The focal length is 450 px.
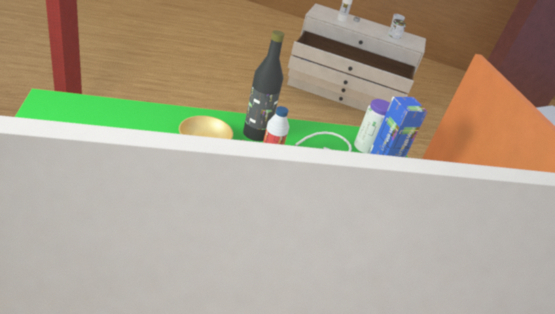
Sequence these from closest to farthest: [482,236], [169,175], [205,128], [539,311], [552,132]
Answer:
[169,175], [482,236], [539,311], [552,132], [205,128]

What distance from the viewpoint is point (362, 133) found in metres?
1.283

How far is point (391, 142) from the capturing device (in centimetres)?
118.6

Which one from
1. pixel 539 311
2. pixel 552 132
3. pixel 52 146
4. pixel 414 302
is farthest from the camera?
pixel 552 132

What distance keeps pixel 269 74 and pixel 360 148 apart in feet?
1.180

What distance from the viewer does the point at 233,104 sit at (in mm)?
2774

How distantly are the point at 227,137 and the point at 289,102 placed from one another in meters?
1.775

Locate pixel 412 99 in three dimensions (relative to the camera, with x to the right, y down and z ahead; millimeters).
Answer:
(354, -152, 1187)

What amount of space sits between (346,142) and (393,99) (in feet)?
0.703

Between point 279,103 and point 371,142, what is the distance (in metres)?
1.674

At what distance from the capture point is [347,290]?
475 millimetres

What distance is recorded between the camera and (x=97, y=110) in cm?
120.3

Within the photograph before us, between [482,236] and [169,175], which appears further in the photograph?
[482,236]

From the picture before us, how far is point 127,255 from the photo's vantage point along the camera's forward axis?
1.322 feet

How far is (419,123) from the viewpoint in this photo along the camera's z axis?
3.837 ft

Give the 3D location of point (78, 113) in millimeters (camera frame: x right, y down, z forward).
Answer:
(-516, -113, 1177)

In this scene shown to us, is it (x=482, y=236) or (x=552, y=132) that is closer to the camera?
(x=482, y=236)

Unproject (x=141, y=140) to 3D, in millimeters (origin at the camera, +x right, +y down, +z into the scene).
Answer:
(-102, -12, 337)

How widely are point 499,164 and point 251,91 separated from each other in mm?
673

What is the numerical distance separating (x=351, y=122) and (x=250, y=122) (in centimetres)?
177.4

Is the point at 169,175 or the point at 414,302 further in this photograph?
the point at 414,302

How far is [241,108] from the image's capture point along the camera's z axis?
9.052ft

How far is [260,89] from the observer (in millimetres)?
1153
